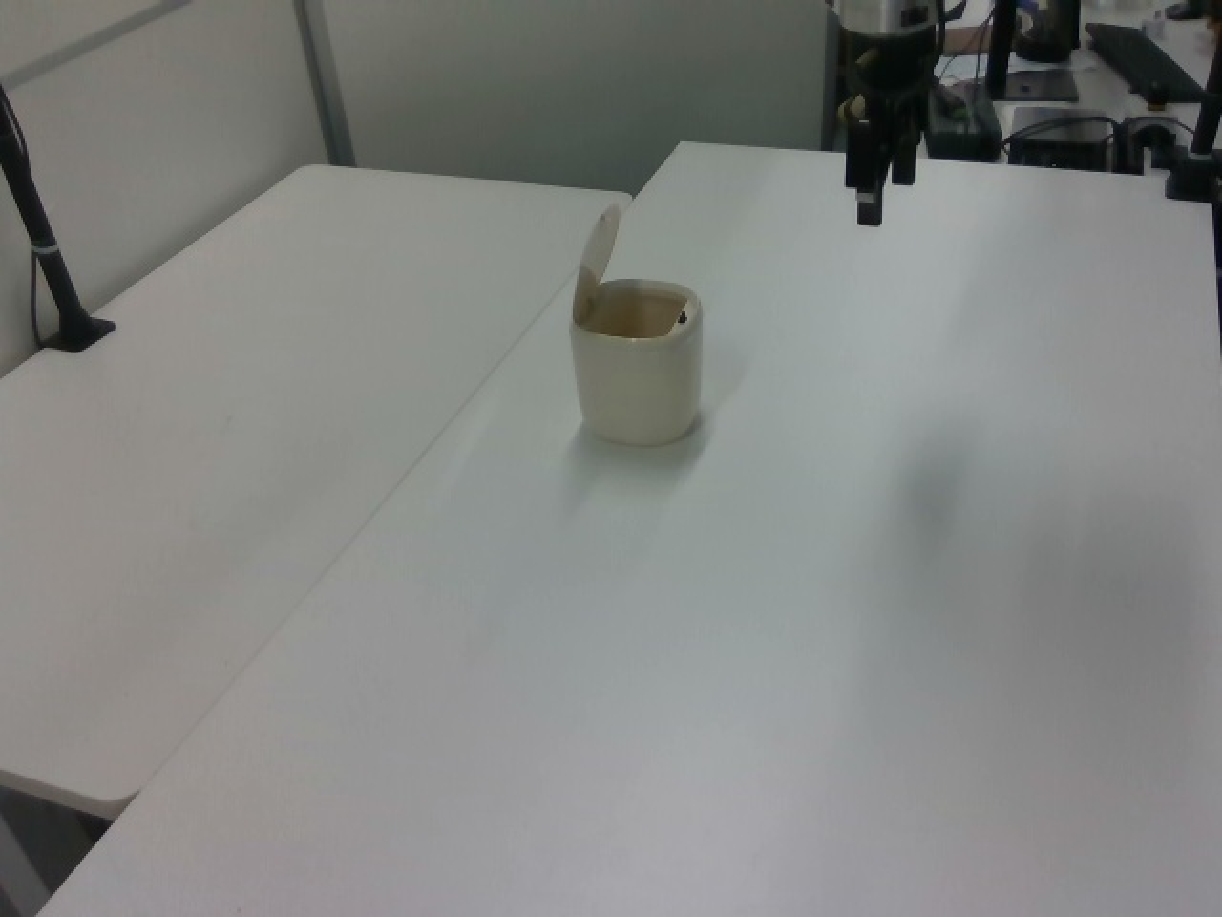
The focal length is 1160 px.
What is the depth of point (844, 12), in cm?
98.5
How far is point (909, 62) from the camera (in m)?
0.987
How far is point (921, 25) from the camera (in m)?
0.966
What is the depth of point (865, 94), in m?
1.014
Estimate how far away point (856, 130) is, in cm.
100.4
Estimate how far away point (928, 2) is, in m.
0.958
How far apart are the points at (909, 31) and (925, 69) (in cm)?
4.5
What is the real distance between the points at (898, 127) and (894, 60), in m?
0.064
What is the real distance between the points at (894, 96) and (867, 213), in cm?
10.4
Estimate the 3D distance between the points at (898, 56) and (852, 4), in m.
0.058
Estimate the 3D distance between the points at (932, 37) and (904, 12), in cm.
4.9
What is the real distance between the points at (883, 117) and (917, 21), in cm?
8.7
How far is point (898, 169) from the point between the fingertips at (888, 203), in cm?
4.6
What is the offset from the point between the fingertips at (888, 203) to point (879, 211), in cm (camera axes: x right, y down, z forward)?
-2.0, 1.7, -4.6
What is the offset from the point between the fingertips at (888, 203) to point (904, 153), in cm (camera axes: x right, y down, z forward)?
1.7, -5.0, 1.0
